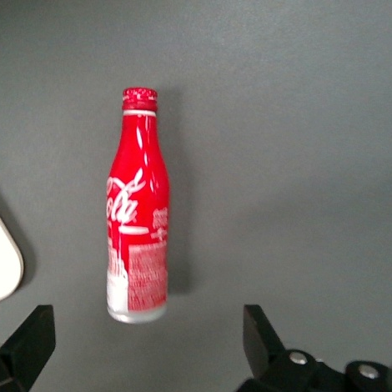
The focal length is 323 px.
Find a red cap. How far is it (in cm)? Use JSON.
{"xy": [140, 96], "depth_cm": 24.6}
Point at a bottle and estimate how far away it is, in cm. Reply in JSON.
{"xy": [137, 234], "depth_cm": 24.7}
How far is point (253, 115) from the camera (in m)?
0.27
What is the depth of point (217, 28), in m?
0.27
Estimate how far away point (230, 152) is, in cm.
28.0
